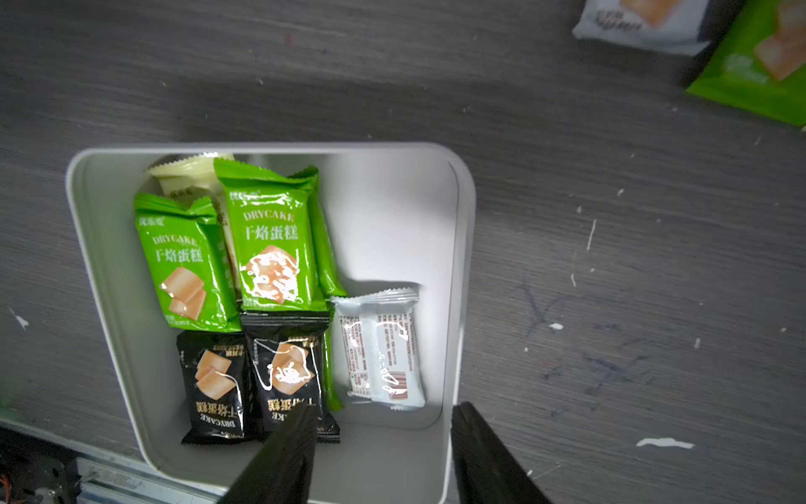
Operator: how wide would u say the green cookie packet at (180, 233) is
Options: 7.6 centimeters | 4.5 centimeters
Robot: 4.5 centimeters
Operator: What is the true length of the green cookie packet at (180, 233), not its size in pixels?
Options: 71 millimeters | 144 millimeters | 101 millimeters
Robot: 71 millimeters
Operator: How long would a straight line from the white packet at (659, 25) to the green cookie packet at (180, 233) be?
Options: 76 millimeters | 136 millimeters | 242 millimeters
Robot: 242 millimeters
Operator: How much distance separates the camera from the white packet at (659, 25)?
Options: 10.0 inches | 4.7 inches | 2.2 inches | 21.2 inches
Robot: 4.7 inches
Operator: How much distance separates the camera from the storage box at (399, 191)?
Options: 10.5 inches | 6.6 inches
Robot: 6.6 inches
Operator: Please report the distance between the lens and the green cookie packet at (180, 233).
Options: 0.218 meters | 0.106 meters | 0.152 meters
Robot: 0.152 meters
